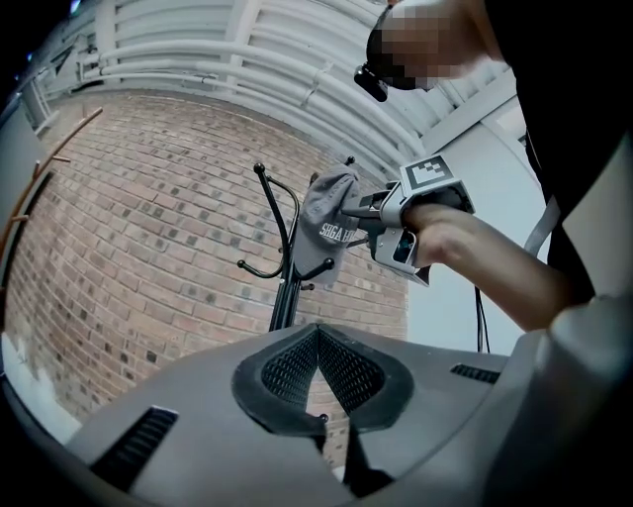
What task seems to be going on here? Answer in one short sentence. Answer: A person is using a hand-held gripper to hang a grey item on a coat stand or take it off.
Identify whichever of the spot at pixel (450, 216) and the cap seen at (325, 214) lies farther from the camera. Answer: cap seen at (325, 214)
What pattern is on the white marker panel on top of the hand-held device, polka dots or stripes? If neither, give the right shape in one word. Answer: Squares
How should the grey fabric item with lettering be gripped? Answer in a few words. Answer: Gently, by pinching its edge
